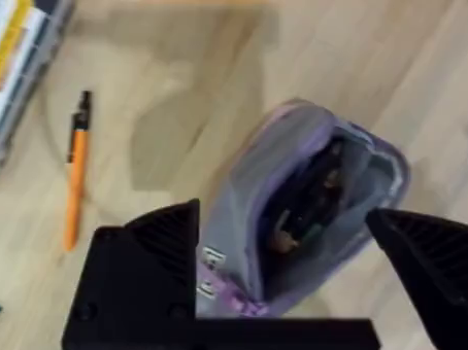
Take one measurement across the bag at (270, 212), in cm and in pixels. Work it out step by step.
Physical size ≈ 10.9 cm
Endpoints: (225, 180), (343, 264)
Apparent size = √((343 - 225)² + (264 - 180)²) = 145 px
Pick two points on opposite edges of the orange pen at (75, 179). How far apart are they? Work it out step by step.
Physical size ≈ 14.4 cm
Endpoints: (70, 250), (82, 92)
Apparent size = √((82 - 70)² + (250 - 92)²) = 158 px
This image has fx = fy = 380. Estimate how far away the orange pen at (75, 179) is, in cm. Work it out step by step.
Distance = focal length × physical size / apparent size = 380 × 14.4 / 158 = 34.6 cm
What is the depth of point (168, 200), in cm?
34.8
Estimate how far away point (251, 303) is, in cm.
27.6
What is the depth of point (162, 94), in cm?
32.7
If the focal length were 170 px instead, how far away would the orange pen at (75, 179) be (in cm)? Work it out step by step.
Distance = focal length × physical size / apparent size = 170 × 14.4 / 158 = 15.5 cm
